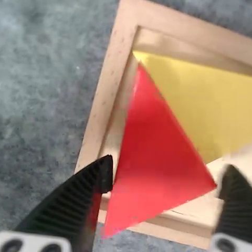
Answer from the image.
**How far does the red triangle seen at (153, 154) lie from the point of view of this shot (m)?**
0.110 metres

**Give me the depth of the yellow triangle seen at (214, 105). I need it in m.**
0.113 metres

**What is the depth value of the surface at (240, 63) (m)?**
0.109 metres

**How far is the yellow triangle seen at (214, 105) located from the red triangle seen at (153, 154) (m)?**
0.038 metres

**Measure the surface at (104, 140) to the square wooden tray seen at (102, 112), straight line. I need it in m.**
0.018 metres

**Which one's further back, the square wooden tray seen at (102, 112) or the surface at (99, 243)?**
The surface at (99, 243)

**Estimate the distance between the camera and the surface at (136, 61). I need it in m.**
0.114 metres

**How distant is the surface at (226, 224) from the surface at (240, 63) (m)?**
0.072 metres

